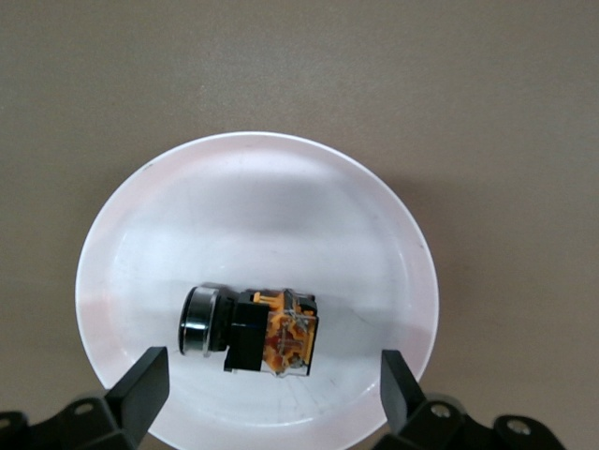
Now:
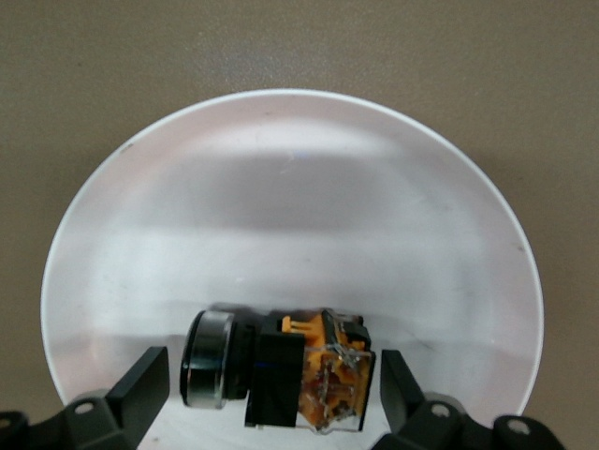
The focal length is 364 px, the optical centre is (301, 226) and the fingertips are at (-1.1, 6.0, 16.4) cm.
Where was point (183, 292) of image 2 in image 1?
[181, 274]
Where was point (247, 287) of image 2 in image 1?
[229, 270]
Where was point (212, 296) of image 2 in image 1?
[203, 276]
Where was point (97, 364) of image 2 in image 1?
[112, 327]
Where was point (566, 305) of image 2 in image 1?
[463, 291]
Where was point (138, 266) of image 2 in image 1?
[147, 253]
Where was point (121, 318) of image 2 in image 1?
[132, 292]
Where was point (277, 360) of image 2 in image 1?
[248, 321]
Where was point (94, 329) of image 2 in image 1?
[111, 299]
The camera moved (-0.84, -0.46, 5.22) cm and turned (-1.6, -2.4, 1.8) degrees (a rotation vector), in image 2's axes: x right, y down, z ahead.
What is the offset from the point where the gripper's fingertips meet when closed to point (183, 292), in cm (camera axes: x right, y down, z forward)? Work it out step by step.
Same point in image 1: (181, 274)
Lens distortion: small
With the camera's turn undone = (181, 274) rotated by (1.6, 2.4, -1.8) degrees = (199, 267)
Disparity in y = 267 - 292 = -25 px
Pixels from centre = 267 - 226 = 41 px
Depth = (focal length * move down - pixels from centre * move ahead) / disparity = (364 * (-0.46) - 41 * 5.22) / (-25) = (-167.44 - 214.02) / (-25) = -381.46 / (-25) = 15.3 cm
Right of the camera = (x - centre x) * depth / focal length = (183 - 301) * 15.3 / 364 = -5.0 cm
Down from the camera = (y - centre y) * depth / focal length = (292 - 226) * 15.3 / 364 = 2.8 cm
Offset = (right, down, depth) - fingertips = (-5.0, 2.8, 15.3) - (-1.1, 6.0, 16.4) = (-3.9, -3.2, -1.1) cm
Between the fingers? no
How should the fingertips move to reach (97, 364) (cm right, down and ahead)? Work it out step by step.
Same point in image 1: (112, 327)
Lens distortion: small
With the camera's turn undone = (112, 327) rotated by (1.6, 2.4, -1.8) degrees = (135, 320)
Disparity in y = 320 - 364 = -44 px
Pixels from centre = 320 - 226 = 94 px
Depth = (focal length * move down - pixels from centre * move ahead) / disparity = (364 * (-0.46) - 94 * 5.22) / (-44) = (-167.44 - 490.68) / (-44) = -658.12 / (-44) = 15.0 cm
Right of the camera = (x - centre x) * depth / focal length = (97 - 301) * 15.0 / 364 = -8.4 cm
Down from the camera = (y - centre y) * depth / focal length = (364 - 226) * 15.0 / 364 = 5.7 cm
Offset = (right, down, depth) - fingertips = (-8.4, 5.7, 15.0) - (-1.1, 6.0, 16.4) = (-7.3, -0.3, -1.4) cm
Between the fingers? no
